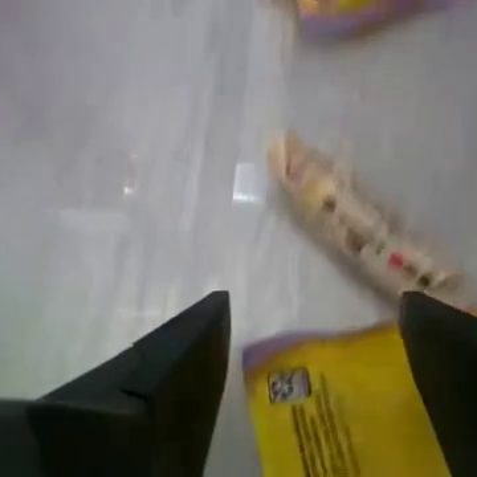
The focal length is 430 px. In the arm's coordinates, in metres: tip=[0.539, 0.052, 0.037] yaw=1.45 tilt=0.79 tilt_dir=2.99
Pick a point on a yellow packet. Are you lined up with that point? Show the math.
Yellow packet: pixel (330, 411)
Going straight down, the gripper lands at: (310, 340)
Offset right in the picture ≈ 0.005 m
Offset up in the picture ≈ -0.021 m
Picture right, in the arm's axes = (cos(yaw), sin(yaw)) = (cos(1.45), sin(1.45)) = (0.121, 0.993)
Picture up, in the arm's axes = (-sin(yaw), cos(yaw)) = (-0.993, 0.121)
Move = offset right × picture right + offset up × picture up = 0.005 × (0.121, 0.993) + (-0.021) × (-0.993, 0.121) = (0.021, 0.002) m
Goal = tip + move = (0.539, 0.052) + (0.021, 0.002) = (0.560, 0.054) m
Length of the move = √(0.021² + 0.002²) = 0.021 m
Lined up (within 0.02 m)? 0.021 ≥ 0.02, so no
